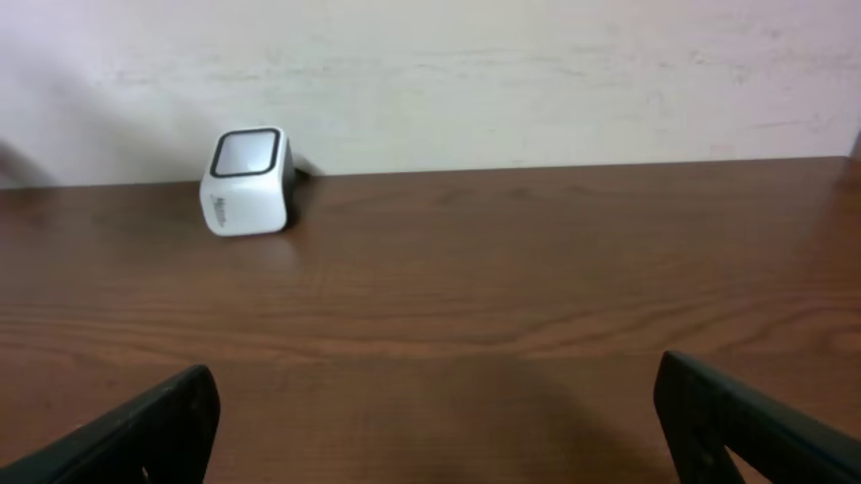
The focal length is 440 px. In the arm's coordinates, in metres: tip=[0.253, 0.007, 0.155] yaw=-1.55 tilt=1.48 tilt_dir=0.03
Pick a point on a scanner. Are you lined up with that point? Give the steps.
Scanner: pixel (248, 182)
Spot straight below the gripper: below the image
Gap right in the image: about -0.198 m
Gap up in the image: about 0.365 m
Image right, in the arm's axes = (cos(yaw), sin(yaw)) = (cos(-1.55), sin(-1.55)) = (0.021, -1.000)
Image up, in the arm's axes = (-sin(yaw), cos(yaw)) = (1.000, 0.021)
Move = gap right * image right + gap up * image up = -0.198 * (0.021, -1.000) + 0.365 * (1.000, 0.021) = (0.361, 0.206) m
Goal = tip + move = (0.253, 0.007) + (0.361, 0.206) = (0.614, 0.213) m
Distance to move = sqrt(0.361^2 + 0.206^2) = 0.416 m
Lined up (within 0.02 m)? 0.416 >= 0.02, so no
